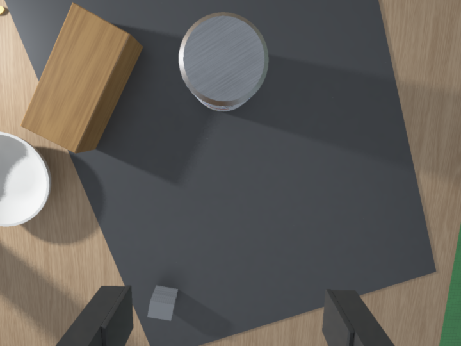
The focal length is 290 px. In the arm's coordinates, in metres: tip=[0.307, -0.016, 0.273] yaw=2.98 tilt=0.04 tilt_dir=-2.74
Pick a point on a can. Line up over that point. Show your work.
Can: at (223, 60)
Where the gripper would land: (222, 178)
Error right in the image ≈ -0.002 m
Error up in the image ≈ 0.118 m
Image right, in the arm's axes = (cos(yaw), sin(yaw)) = (cos(2.98), sin(2.98)) = (-0.987, 0.161)
Image up, in the arm's axes = (-sin(yaw), cos(yaw)) = (-0.161, -0.987)
Move = error right × image right + error up × image up = -0.002 × (-0.987, 0.161) + 0.118 × (-0.161, -0.987) = (-0.017, -0.117) m
Goal = tip + move = (0.307, -0.016) + (-0.017, -0.117) = (0.290, -0.133) m
Length of the move = √((-0.017)² + (-0.117)²) = 0.118 m
Lined up to begin with (within 0.02 m)? 0.118 ≥ 0.02, so no
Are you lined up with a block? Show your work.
Block: at (162, 303)
Where the gripper would land: (222, 178)
Error right in the image ≈ -0.070 m
Error up in the image ≈ -0.148 m
Image right, in the arm's axes = (cos(yaw), sin(yaw)) = (cos(2.98), sin(2.98)) = (-0.987, 0.161)
Image up, in the arm's axes = (-sin(yaw), cos(yaw)) = (-0.161, -0.987)
Move = error right × image right + error up × image up = -0.070 × (-0.987, 0.161) + (-0.148) × (-0.161, -0.987) = (0.093, 0.135) m
Goal = tip + move = (0.307, -0.016) + (0.093, 0.135) = (0.400, 0.119) m
Length of the move = √(0.093² + 0.135²) = 0.164 m
Lined up (within 0.02 m)? 0.164 ≥ 0.02, so no
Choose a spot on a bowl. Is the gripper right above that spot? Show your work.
Bowl: at (21, 181)
Where the gripper would land: (222, 178)
Error right in the image ≈ -0.245 m
Error up in the image ≈ -0.007 m
Image right, in the arm's axes = (cos(yaw), sin(yaw)) = (cos(2.98), sin(2.98)) = (-0.987, 0.161)
Image up, in the arm's axes = (-sin(yaw), cos(yaw)) = (-0.161, -0.987)
Move = error right × image right + error up × image up = -0.245 × (-0.987, 0.161) + (-0.007) × (-0.161, -0.987) = (0.243, -0.033) m
Goal = tip + move = (0.307, -0.016) + (0.243, -0.033) = (0.550, -0.049) m
Length of the move = √(0.243² + (-0.033)²) = 0.245 m
Lined up (within 0.02 m)? 0.245 ≥ 0.02, so no
